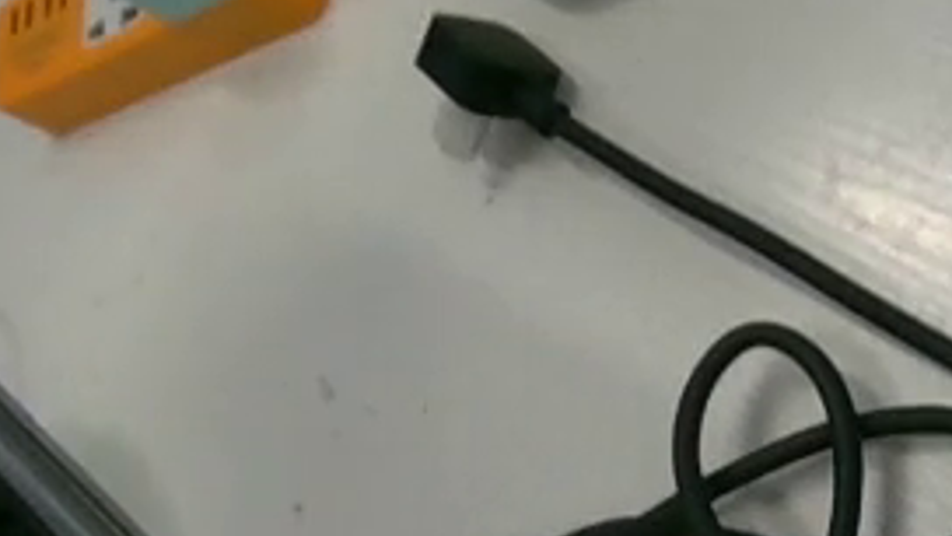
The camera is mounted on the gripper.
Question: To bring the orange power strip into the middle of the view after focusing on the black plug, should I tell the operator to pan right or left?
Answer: Left

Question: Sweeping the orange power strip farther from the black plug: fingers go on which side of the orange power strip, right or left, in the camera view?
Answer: Right

